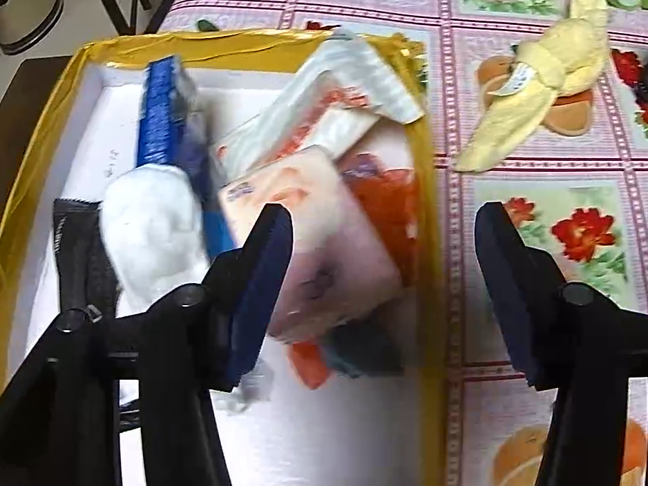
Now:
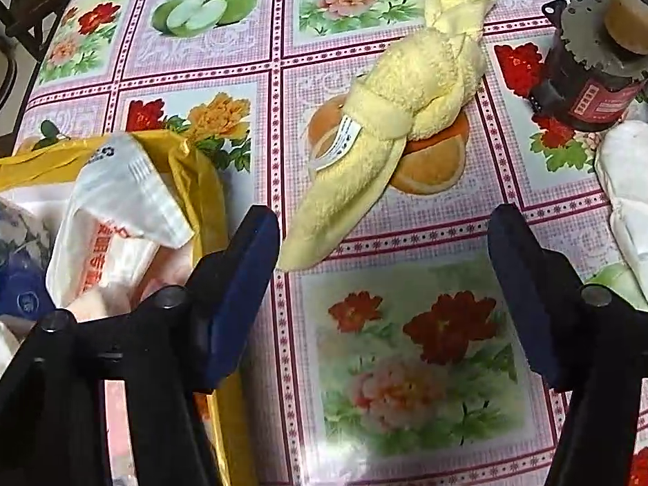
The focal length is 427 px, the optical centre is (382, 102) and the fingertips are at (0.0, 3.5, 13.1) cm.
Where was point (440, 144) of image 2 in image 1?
[575, 104]
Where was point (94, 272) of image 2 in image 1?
[295, 141]
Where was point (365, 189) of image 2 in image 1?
[527, 121]
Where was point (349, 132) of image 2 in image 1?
[525, 75]
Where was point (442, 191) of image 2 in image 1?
[577, 136]
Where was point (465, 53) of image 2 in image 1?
[603, 40]
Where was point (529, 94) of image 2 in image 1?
[635, 84]
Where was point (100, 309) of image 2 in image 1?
[325, 165]
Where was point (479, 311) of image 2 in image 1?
[603, 225]
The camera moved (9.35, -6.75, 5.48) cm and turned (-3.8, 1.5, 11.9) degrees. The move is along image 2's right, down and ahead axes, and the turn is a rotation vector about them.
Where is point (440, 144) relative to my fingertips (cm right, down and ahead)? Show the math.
Match in image 1: (575, 104)
Lens distortion: too large to triangulate
Estimated depth ≈ 22.9 cm
Right of the camera = (x − centre x) × depth / focal length = (440 − 382) × 22.9 / 427 = 3.1 cm
Down from the camera = (y − centre y) × depth / focal length = (144 − 102) × 22.9 / 427 = 2.3 cm
Offset = (right, down, depth) − fingertips = (3.1, 2.3, 22.9) − (0.0, 3.5, 13.1) = (3.1, -1.2, 9.8) cm
Would the fingertips close on that exact spot? no
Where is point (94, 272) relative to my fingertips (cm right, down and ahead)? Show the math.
Match in image 1: (295, 141)
Lens distortion: too large to triangulate
Estimated depth ≈ 15.9 cm
Right of the camera ≈ -13.9 cm
Down from the camera ≈ 8.2 cm
Offset = (right, down, depth) − fingertips = (-13.9, 8.2, 15.9) − (0.0, 3.5, 13.1) = (-13.9, 4.7, 2.8) cm
Would the fingertips close on that exact spot? no
